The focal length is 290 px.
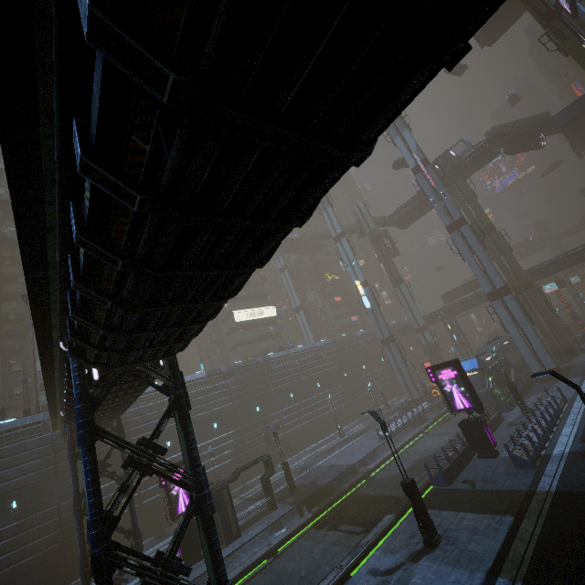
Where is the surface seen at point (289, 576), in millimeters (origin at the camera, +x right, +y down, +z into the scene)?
(-174, 15434, 15906)

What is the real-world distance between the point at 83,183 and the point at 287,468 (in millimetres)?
27231

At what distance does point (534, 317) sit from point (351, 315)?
40893 millimetres

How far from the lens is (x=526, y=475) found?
1477 cm

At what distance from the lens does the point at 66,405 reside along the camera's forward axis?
1323 centimetres

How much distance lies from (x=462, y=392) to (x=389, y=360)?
77.7ft

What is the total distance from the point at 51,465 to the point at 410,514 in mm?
30203

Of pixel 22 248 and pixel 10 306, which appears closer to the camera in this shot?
pixel 22 248

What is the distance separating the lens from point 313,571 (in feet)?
51.0

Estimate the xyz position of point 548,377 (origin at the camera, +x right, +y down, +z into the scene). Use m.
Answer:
(25.67, 8.56, 29.28)

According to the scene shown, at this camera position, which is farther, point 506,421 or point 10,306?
point 10,306

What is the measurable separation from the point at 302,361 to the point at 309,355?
2.51 m

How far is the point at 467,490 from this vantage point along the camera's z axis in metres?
15.5

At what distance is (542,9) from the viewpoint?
89.9 ft

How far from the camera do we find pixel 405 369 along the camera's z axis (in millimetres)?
40656

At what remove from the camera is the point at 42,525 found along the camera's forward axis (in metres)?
24.3

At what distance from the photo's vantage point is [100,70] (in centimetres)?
248

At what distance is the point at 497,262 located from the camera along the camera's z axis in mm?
40375

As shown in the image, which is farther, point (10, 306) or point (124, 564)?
point (10, 306)

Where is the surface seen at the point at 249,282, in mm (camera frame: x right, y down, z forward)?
(-9345, -2110, 64312)

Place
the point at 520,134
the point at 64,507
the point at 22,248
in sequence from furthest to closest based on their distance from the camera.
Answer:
the point at 520,134 → the point at 64,507 → the point at 22,248

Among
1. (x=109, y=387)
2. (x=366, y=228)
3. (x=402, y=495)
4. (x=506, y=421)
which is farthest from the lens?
(x=366, y=228)

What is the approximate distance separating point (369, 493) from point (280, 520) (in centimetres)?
697
